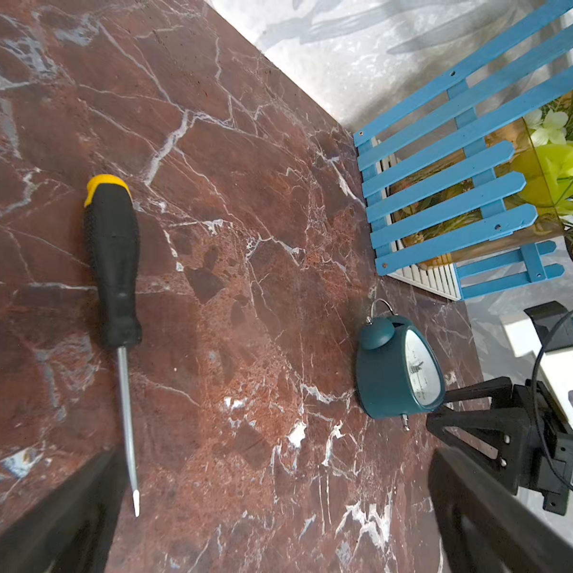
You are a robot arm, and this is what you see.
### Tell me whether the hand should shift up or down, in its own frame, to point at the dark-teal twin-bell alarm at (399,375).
In the gripper's own frame, the vertical direction toward the dark-teal twin-bell alarm at (399,375) is down.

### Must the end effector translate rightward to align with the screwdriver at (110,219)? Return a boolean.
false

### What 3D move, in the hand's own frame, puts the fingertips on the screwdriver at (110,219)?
In the gripper frame, the offset from the fingertips to the screwdriver at (110,219) is 8.4 centimetres left, 4.2 centimetres up and 9.9 centimetres forward.

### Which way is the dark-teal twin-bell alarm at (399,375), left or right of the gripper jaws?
With respect to the fingers, the dark-teal twin-bell alarm at (399,375) is located on the right.

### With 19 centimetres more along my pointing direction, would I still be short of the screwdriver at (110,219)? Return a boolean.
false

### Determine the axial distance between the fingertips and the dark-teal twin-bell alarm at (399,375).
The remaining forward travel before the fingers are even with the dark-teal twin-bell alarm at (399,375) is 16.3 centimetres.

